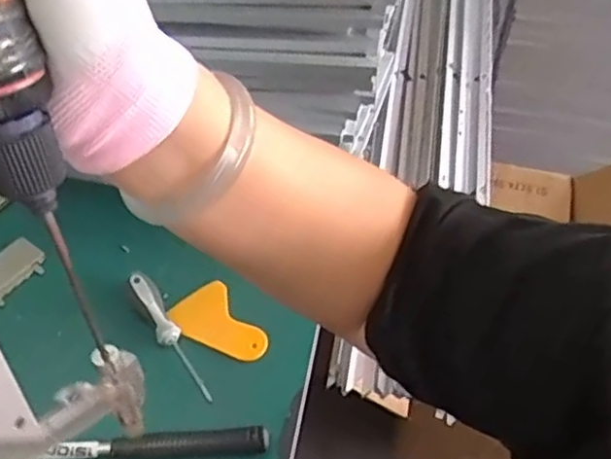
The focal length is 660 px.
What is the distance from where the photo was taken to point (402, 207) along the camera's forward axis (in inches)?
14.67

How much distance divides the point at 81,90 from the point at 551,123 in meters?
1.584

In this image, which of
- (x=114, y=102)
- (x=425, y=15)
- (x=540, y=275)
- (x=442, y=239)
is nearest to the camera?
(x=114, y=102)

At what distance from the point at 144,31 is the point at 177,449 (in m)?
0.406

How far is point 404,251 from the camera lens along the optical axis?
36.2cm

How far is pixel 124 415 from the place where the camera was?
299 millimetres

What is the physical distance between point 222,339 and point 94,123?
408mm

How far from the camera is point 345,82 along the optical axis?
556mm

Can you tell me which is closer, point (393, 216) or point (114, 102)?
point (114, 102)

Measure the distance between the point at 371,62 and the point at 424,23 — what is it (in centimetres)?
71.7

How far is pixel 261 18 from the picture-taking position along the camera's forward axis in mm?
524

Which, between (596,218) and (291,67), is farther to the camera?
(596,218)

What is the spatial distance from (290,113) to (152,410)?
0.304 m

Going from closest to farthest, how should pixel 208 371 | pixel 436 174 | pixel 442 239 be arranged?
1. pixel 442 239
2. pixel 208 371
3. pixel 436 174

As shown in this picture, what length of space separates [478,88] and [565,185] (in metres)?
0.285

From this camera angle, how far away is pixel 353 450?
4.290 ft

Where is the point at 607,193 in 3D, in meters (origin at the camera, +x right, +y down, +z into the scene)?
(0.543, -0.065, 1.228)

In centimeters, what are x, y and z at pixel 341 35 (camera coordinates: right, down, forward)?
(2.8, -15.3, 52.8)

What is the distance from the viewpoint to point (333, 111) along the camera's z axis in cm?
58.2

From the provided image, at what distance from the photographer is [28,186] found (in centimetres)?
23.4

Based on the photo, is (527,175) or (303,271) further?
(527,175)

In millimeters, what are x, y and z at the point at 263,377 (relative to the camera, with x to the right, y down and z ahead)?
(-40, 140, 621)

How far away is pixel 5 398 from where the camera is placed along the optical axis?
23.1 cm
